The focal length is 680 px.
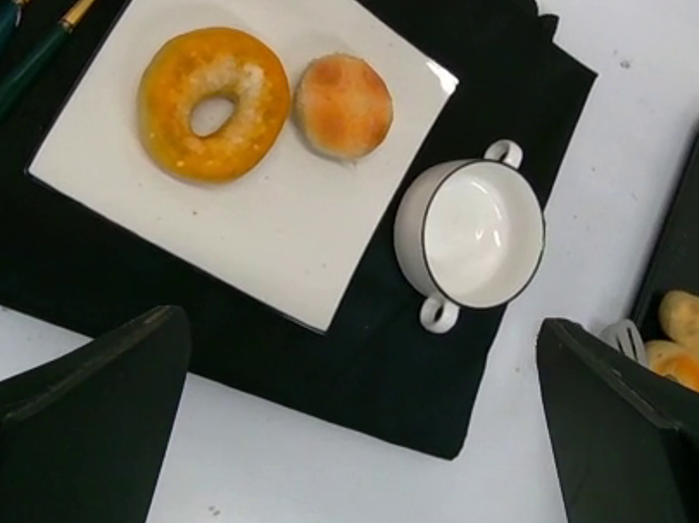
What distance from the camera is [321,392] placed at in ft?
1.58

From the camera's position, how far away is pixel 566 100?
553 mm

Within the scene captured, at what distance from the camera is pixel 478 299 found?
48.5cm

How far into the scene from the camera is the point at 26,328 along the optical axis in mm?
412

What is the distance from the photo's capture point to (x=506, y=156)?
0.49 m

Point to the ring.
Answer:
(213,102)

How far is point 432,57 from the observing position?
0.50 meters

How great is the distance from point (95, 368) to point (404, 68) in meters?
0.41

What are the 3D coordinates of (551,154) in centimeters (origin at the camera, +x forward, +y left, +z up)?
(55.0, -16.7, 8.8)

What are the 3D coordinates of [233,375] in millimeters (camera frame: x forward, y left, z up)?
(456, 76, -75)

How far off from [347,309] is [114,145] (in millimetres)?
188

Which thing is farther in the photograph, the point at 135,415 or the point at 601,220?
the point at 601,220

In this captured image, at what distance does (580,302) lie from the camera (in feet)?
1.93

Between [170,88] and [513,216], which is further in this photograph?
[513,216]

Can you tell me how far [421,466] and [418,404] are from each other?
58mm

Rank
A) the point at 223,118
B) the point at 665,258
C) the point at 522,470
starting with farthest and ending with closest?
the point at 665,258, the point at 522,470, the point at 223,118

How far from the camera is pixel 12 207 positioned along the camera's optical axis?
396mm

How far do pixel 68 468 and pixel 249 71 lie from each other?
34.5 centimetres
